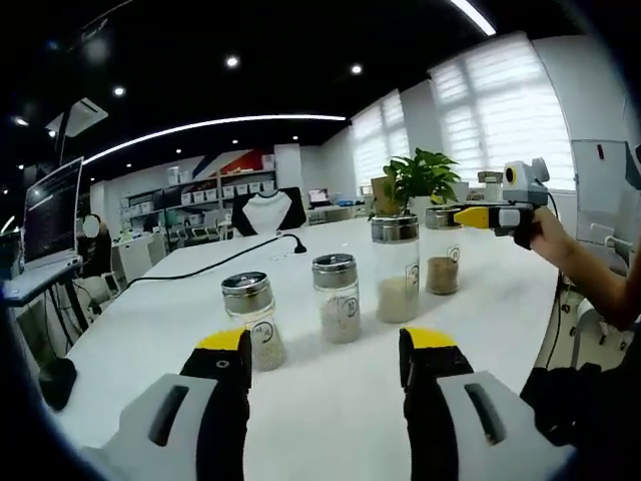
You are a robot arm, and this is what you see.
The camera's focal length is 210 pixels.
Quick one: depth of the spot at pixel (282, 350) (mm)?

182 millimetres

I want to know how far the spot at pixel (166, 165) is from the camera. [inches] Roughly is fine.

159 inches

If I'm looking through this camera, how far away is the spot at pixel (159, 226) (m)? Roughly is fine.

3.33 metres

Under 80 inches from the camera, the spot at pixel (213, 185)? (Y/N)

N

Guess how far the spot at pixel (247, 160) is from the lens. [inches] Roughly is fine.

193 inches

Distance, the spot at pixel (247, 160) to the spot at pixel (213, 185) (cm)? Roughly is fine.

109 centimetres

